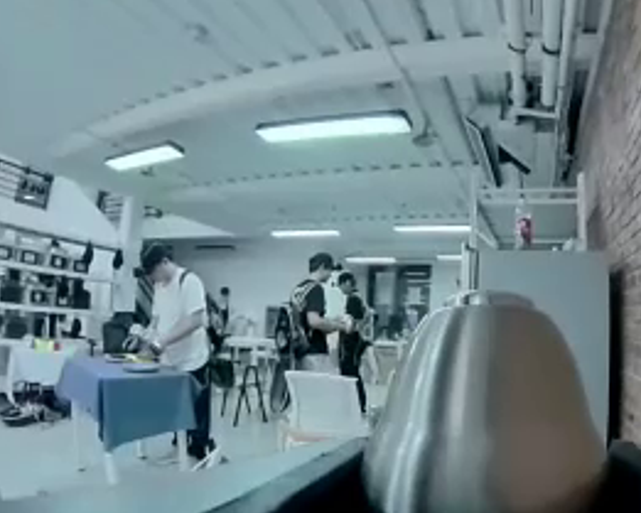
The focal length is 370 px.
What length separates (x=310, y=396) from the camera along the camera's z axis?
2231 mm

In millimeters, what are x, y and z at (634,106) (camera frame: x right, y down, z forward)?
(937, -507, 830)

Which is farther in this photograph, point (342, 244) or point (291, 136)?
point (342, 244)

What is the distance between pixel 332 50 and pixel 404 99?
68.1cm

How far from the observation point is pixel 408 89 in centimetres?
225.0

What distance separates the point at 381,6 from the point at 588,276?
1.834m

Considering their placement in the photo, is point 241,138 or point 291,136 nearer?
point 291,136

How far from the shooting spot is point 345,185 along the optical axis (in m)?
4.382

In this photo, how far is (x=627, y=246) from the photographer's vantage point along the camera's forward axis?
0.956 meters

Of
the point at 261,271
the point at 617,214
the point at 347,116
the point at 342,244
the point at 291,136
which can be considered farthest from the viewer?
the point at 261,271

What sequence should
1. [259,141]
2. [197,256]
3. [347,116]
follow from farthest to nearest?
[197,256] > [259,141] > [347,116]

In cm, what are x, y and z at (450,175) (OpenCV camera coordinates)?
(133.9, -89.0, 378.5)

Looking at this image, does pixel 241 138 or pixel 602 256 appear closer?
pixel 602 256

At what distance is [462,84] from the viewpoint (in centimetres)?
238.7

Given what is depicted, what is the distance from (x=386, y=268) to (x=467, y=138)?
1724 millimetres

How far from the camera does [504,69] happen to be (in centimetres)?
184.6

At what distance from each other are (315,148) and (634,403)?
364.5 centimetres

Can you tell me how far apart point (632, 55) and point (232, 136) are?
3.685 meters

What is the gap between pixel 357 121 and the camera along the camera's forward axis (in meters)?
2.476

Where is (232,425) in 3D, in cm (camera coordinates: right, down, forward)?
(-98.9, 169.7, 390.1)

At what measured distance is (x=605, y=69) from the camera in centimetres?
120.6

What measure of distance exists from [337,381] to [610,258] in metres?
1.629

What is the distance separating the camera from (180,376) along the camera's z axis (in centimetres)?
248.7
